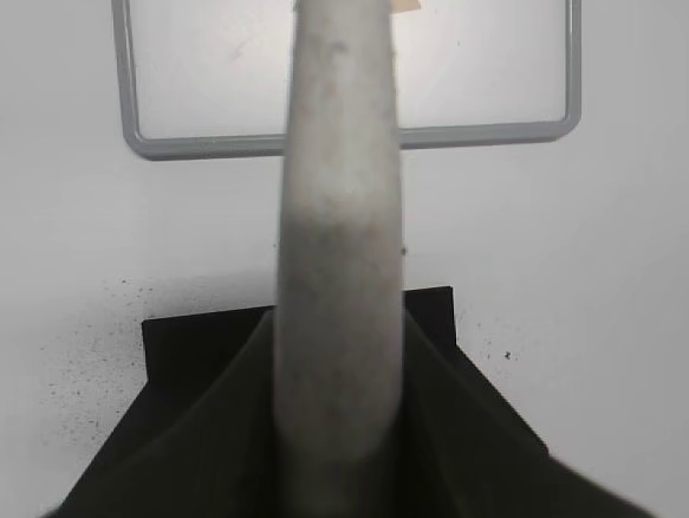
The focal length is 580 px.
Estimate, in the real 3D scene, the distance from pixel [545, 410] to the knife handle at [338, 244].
It's about 11.0 inches.
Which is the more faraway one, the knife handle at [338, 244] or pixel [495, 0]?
Pixel [495, 0], it's more distant.
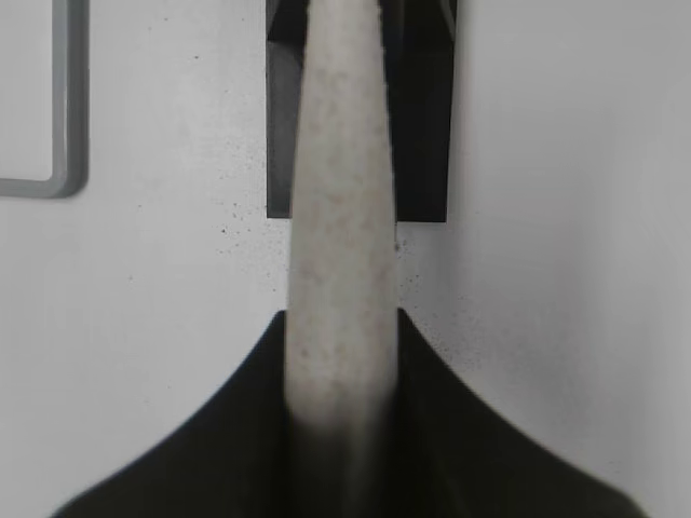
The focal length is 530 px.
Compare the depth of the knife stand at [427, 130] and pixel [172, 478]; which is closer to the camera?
That would be pixel [172, 478].
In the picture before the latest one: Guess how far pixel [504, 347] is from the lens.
Close to 12.2 inches.
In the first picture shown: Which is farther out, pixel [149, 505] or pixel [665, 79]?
It would be pixel [665, 79].
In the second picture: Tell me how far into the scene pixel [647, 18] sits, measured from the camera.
About 8.6 inches from the camera.
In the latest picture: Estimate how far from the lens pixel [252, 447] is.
2.7 inches from the camera.
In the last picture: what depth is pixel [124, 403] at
9.9 inches or so.
